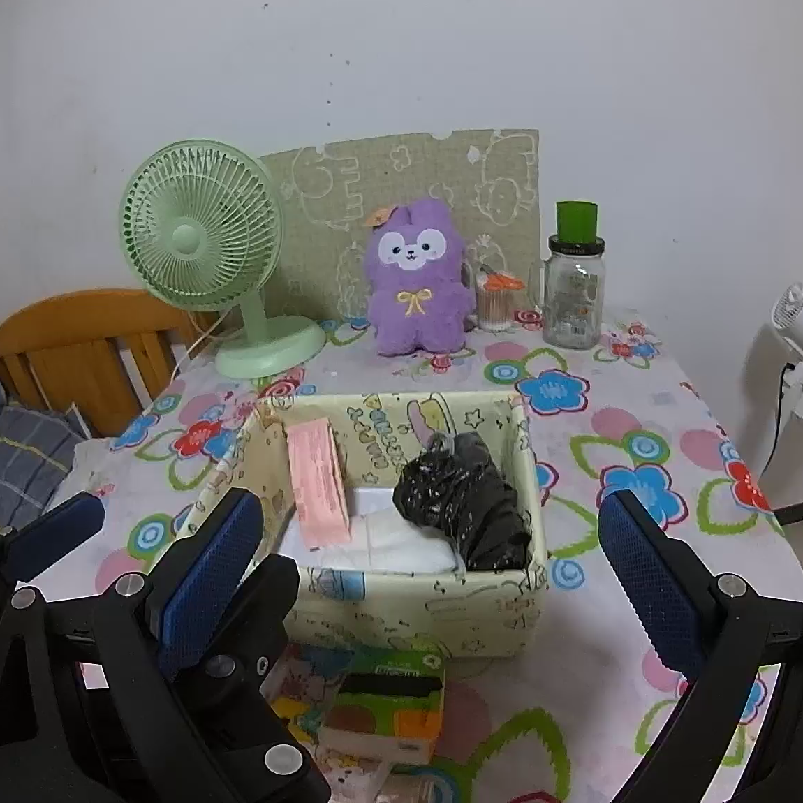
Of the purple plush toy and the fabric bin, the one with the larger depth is the purple plush toy.
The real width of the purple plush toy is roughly 125 mm.
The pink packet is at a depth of 303 mm.
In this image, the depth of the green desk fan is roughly 403 mm.
